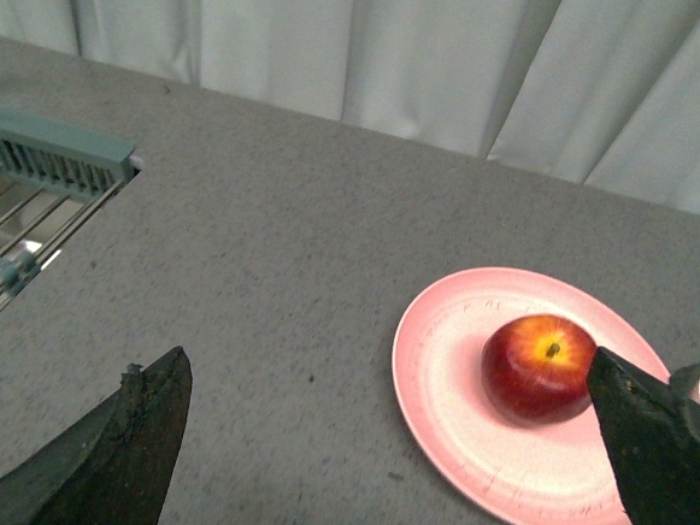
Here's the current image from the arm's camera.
depth check: the plate at (450, 389) beyond the apple at (537, 365)? Answer: yes
what depth is point (359, 129) at
(Unit: millimeters) Answer: 659
Next: point (178, 476) or point (150, 1), which is closer to the camera? Answer: point (178, 476)
How far away from the viewer does point (389, 55) sit (millimeters)? Answer: 593
what's the real distance point (389, 55) to the apple at (537, 365)
(Unit: millimeters) Answer: 427
Guess how far point (431, 275) is from the lens. (Unit: millimeters) Answer: 473
Guess how far point (3, 429) is from the lens. (Unit: millimeters) Answer: 323
